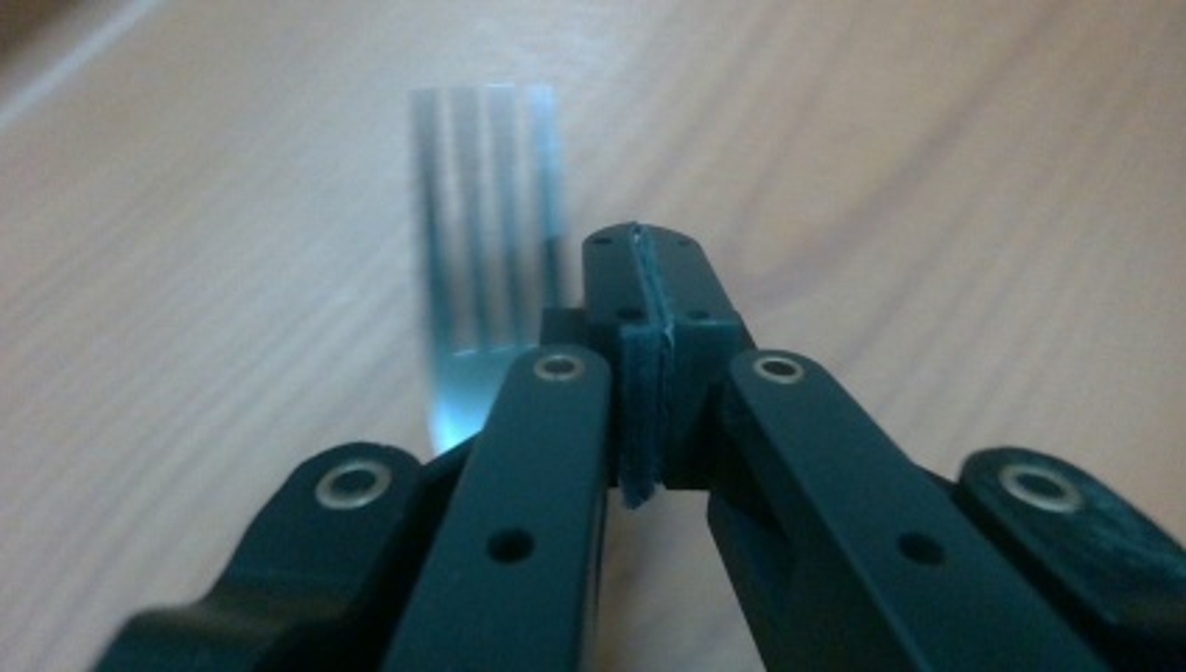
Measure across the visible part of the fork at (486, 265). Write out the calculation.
True size ~ 2.4 cm
Edge pixels: (422, 270), (562, 260)
Apparent size = sqrt((562 - 422)**2 + (270 - 260)**2) = 140 px
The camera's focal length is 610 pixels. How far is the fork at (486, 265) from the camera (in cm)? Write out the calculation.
Depth = focal length * true size / apparent size = 610 * 2.4 / 140 = 10.5 cm
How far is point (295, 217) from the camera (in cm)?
10.2
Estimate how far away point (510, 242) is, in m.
0.107
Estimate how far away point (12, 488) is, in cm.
8.8
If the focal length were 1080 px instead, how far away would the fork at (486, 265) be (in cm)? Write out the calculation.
Depth = focal length * true size / apparent size = 1080 * 2.4 / 140 = 18.5 cm
